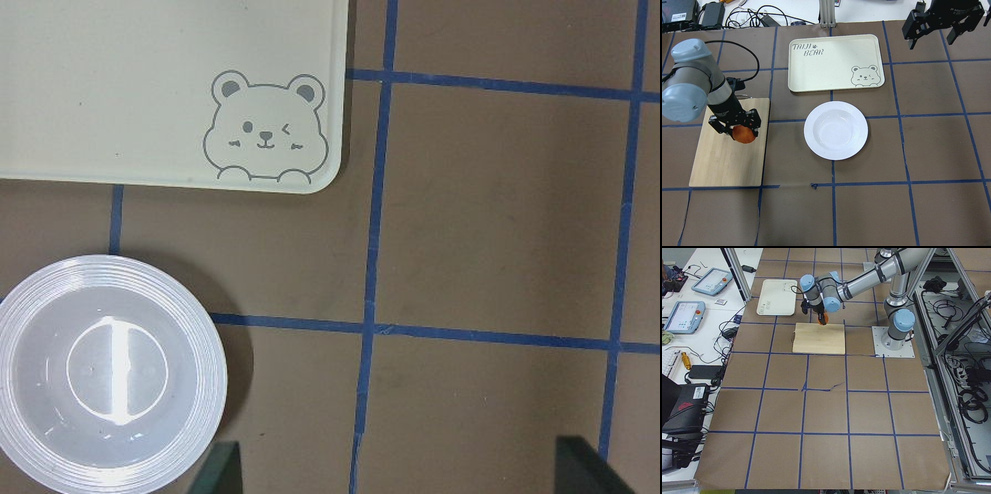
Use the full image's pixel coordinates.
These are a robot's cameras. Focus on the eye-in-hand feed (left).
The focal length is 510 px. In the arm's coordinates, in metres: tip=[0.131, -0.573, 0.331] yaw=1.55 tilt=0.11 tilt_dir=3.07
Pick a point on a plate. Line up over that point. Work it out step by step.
Plate: pixel (108, 376)
Spot straight below the gripper: (369, 332)
Error right in the image ~ -0.247 m
Error up in the image ~ -0.038 m
Image right, in the arm's axes = (cos(yaw), sin(yaw)) = (cos(1.55), sin(1.55)) = (0.021, 1.000)
Image up, in the arm's axes = (-sin(yaw), cos(yaw)) = (-1.000, 0.021)
Move = error right * image right + error up * image up = -0.247 * (0.021, 1.000) + (-0.038) * (-1.000, 0.021) = (0.033, -0.248) m
Target = tip + move = (0.131, -0.573) + (0.033, -0.248) = (0.164, -0.821) m
Length of the move = sqrt(0.033**2 + (-0.248)**2) = 0.250 m
Already lined up (within 0.02 m)? 0.250 >= 0.02, so no
